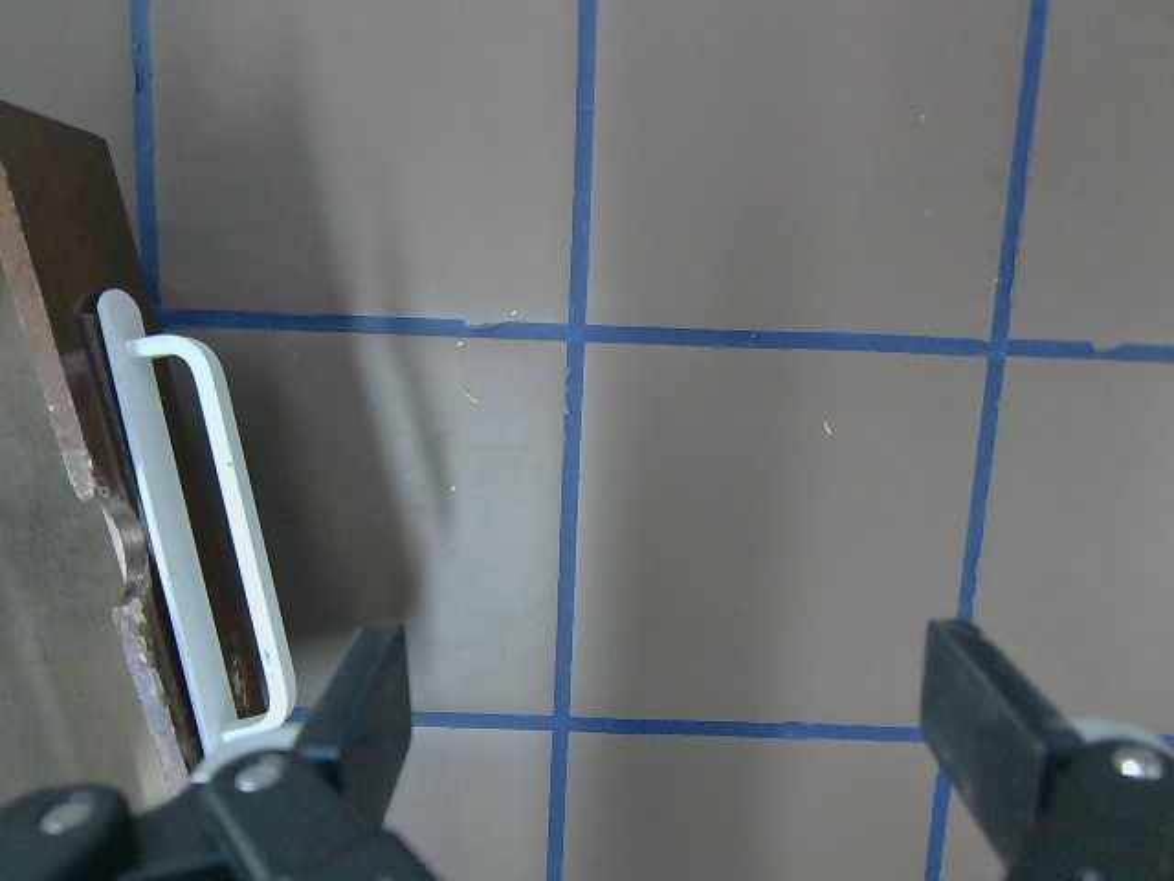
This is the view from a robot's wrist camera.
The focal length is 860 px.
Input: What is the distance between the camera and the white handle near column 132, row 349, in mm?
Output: 354 mm.
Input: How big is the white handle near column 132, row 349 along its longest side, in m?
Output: 0.176 m.
